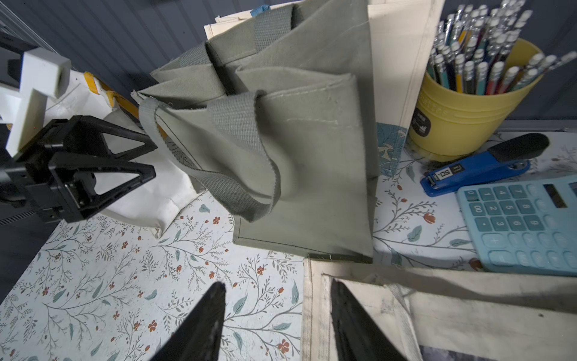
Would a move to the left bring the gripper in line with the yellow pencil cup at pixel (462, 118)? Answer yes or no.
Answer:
no
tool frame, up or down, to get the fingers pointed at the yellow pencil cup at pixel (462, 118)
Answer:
up
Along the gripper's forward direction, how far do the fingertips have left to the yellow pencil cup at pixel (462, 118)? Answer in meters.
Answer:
0.210
